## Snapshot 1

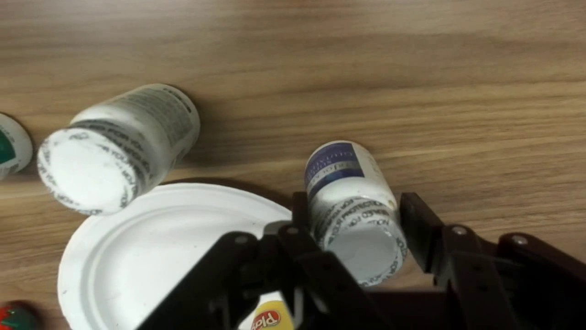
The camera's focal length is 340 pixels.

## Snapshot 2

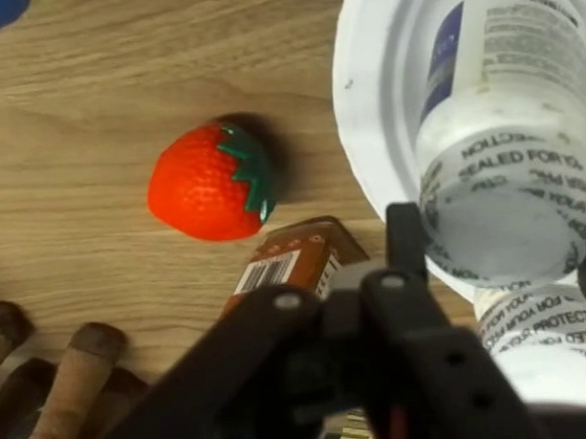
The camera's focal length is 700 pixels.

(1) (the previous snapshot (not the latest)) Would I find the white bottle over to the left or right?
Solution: left
